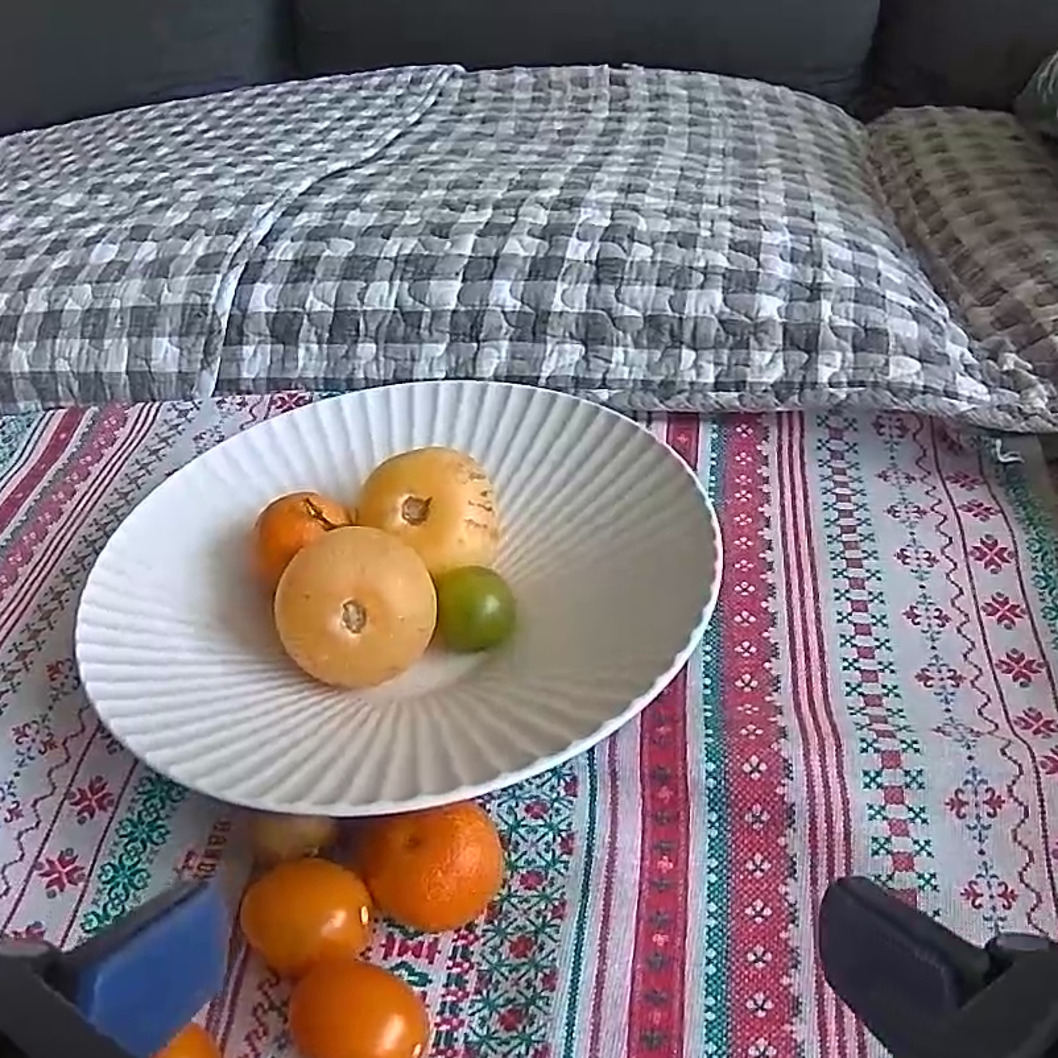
Quick one: in the image, is the white ribbed plate at column 606, row 520 right of the tan round fruit at column 356, row 591 or left of it?

right

From this view, does the tan round fruit at column 356, row 591 appear narrower than 0.02 m? Answer yes or no.

No.

